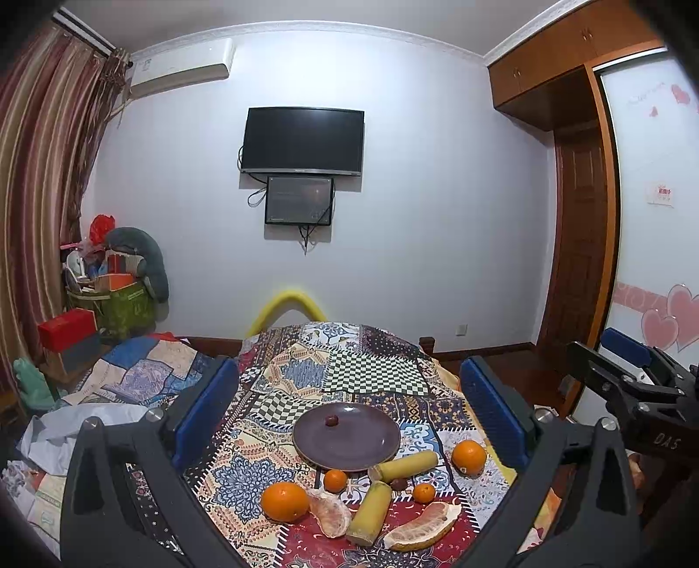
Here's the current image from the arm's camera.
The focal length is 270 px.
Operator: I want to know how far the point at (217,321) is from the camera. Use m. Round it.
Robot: I'd say 1.64 m.
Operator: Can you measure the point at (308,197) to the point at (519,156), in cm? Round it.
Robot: Best guess: 171 cm.
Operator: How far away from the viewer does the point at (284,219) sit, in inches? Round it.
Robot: That's 59 in.
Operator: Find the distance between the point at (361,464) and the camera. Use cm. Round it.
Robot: The camera is 36 cm from the point at (361,464).
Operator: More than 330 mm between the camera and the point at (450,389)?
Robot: Yes.
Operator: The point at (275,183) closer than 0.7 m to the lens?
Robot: No.
